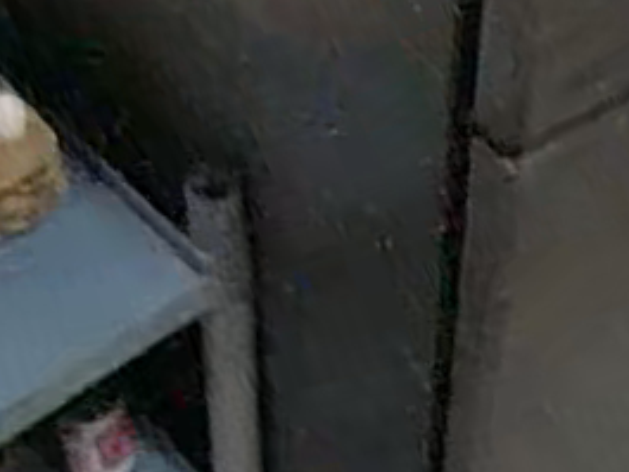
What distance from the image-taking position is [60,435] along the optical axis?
1.606 m

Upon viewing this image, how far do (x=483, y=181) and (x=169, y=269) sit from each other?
303mm

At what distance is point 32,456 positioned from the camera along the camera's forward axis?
1623mm

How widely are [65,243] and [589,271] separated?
1.671ft

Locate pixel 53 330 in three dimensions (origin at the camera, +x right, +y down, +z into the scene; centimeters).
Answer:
(-22.9, 8.3, 133.2)

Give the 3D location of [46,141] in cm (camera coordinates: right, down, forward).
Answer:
(-24.7, -8.8, 139.3)

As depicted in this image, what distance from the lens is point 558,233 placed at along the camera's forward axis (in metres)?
1.426

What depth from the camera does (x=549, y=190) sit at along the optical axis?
4.533 feet

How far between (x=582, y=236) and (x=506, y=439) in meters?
0.262

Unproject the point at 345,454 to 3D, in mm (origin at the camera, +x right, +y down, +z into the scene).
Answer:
(34, 236, 1628)

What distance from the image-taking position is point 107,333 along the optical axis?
134.8 cm

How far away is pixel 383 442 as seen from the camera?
1.620 meters

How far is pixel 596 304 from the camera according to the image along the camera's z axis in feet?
4.898

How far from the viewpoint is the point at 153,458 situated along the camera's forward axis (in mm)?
1632

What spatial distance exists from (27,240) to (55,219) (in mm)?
32

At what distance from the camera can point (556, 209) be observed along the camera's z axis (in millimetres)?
1403
